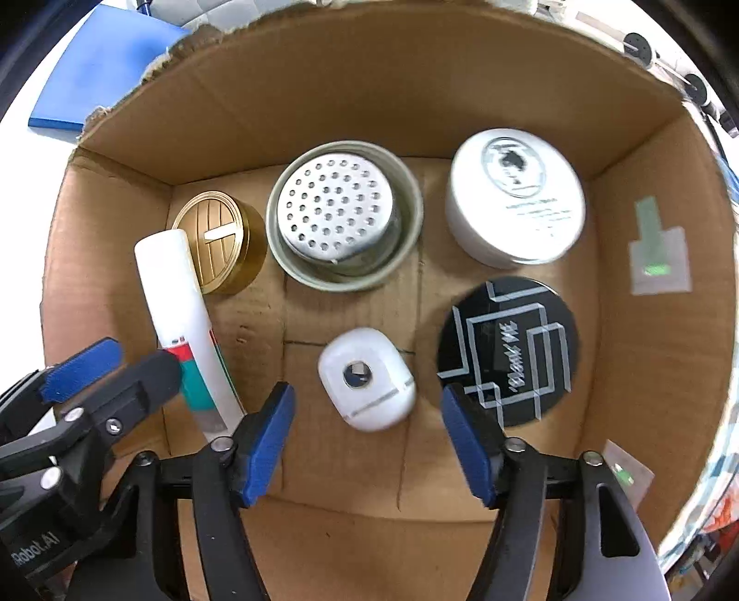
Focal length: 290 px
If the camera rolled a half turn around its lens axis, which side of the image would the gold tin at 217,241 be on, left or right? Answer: right
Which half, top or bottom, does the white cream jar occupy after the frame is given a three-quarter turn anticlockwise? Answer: bottom
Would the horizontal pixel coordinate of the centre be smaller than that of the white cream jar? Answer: yes
